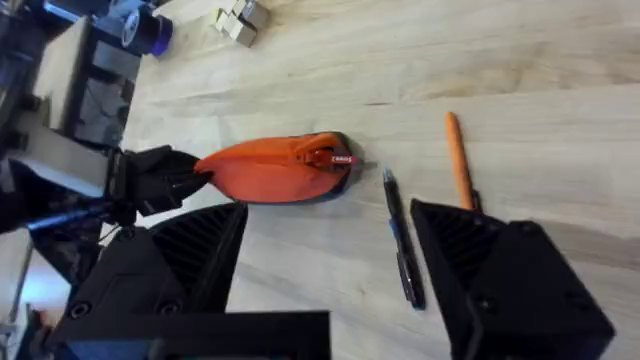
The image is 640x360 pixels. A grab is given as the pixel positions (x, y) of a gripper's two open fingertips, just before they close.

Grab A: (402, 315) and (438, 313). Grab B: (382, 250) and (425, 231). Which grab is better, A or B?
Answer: B

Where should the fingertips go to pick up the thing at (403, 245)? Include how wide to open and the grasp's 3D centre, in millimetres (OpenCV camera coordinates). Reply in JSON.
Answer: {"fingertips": [[386, 249], [426, 241]], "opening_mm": 45, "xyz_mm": [81, 71, 366]}

